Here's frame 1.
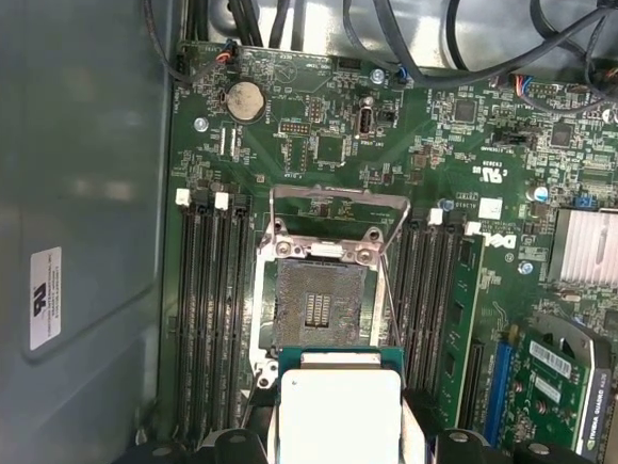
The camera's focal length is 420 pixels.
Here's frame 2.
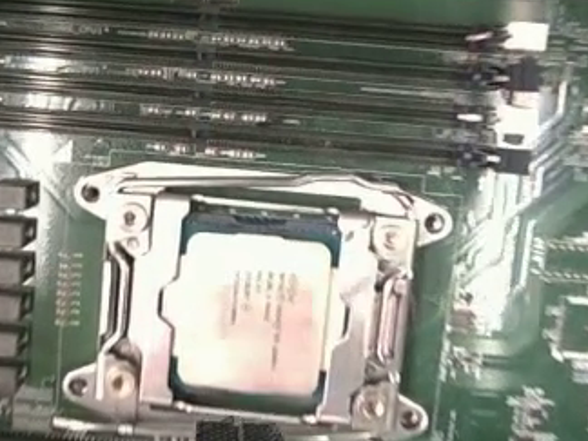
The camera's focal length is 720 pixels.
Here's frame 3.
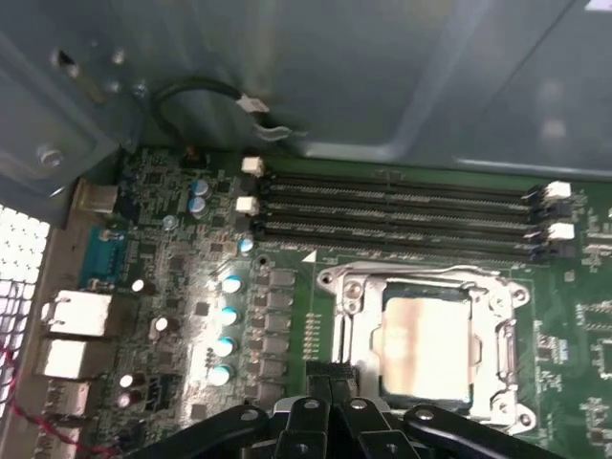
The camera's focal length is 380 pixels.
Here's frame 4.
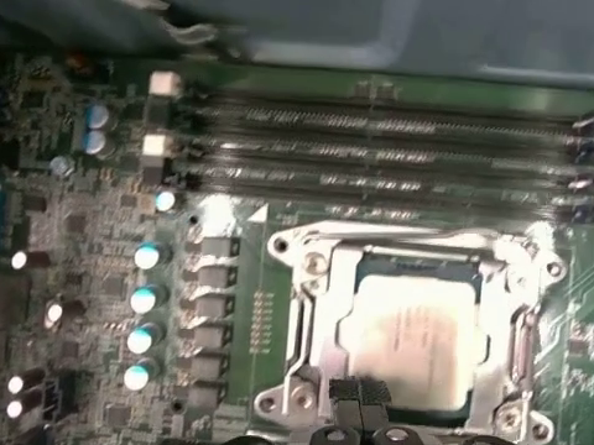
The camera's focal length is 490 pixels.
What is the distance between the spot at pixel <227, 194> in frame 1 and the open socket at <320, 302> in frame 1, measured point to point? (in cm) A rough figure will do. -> 8 cm.
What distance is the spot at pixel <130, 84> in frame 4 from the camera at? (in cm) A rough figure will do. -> 18 cm.
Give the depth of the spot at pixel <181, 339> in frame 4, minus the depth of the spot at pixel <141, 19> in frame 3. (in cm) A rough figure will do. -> 6 cm.
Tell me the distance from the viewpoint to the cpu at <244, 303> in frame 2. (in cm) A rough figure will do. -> 20 cm.
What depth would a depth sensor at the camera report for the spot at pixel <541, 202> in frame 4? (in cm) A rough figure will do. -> 16 cm.
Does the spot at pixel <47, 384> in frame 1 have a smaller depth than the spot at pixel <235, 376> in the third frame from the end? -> Yes.
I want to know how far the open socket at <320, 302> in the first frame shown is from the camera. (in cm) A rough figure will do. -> 25 cm.
